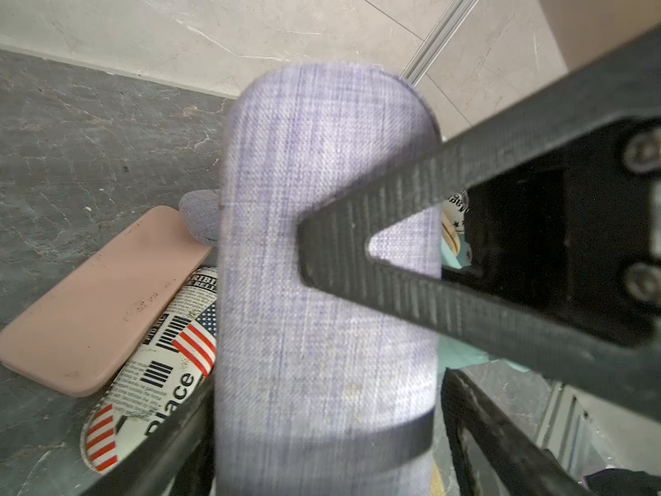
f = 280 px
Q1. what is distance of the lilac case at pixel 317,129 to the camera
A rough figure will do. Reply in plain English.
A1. The camera is 6 cm from the lilac case at pixel 317,129.

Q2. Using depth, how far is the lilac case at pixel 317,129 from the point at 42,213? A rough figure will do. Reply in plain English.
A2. Straight line: 33 cm.

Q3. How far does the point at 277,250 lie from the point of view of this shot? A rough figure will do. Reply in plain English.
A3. Roughly 7 cm.

